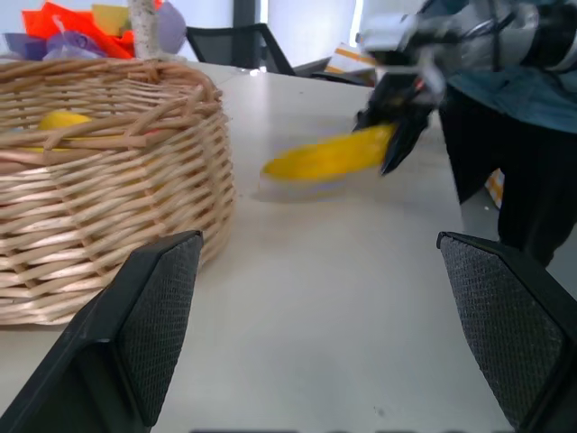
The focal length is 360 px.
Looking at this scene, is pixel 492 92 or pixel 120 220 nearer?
pixel 120 220

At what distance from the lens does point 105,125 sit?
0.158 metres

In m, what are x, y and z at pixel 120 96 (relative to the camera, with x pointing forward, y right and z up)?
(0.298, -0.143, 0.104)

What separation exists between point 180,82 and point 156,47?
37mm

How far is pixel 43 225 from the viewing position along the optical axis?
0.157 meters

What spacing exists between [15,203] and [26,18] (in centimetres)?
68.7

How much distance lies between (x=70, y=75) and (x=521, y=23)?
40.0 centimetres

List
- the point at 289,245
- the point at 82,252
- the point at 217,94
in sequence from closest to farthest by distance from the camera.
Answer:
the point at 82,252 → the point at 217,94 → the point at 289,245

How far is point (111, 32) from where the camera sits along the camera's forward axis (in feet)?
2.134

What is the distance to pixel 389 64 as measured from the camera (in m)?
0.320

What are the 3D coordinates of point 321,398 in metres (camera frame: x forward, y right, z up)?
(0.171, 0.015, -0.086)

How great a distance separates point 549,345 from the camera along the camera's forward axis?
0.060 m

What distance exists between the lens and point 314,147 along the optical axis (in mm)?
291

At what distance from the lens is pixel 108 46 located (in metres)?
0.648

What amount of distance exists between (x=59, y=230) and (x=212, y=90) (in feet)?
0.383

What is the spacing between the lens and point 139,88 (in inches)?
11.58

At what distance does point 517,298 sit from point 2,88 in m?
0.339

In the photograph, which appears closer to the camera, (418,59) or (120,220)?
(120,220)

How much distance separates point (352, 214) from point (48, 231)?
22.3 centimetres

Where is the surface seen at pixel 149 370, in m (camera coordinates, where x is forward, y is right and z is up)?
(0.067, -0.027, -0.029)

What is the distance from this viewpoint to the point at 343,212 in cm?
31.2

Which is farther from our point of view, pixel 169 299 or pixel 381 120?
pixel 381 120

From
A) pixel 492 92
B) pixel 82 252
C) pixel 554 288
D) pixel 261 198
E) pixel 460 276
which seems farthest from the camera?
pixel 492 92
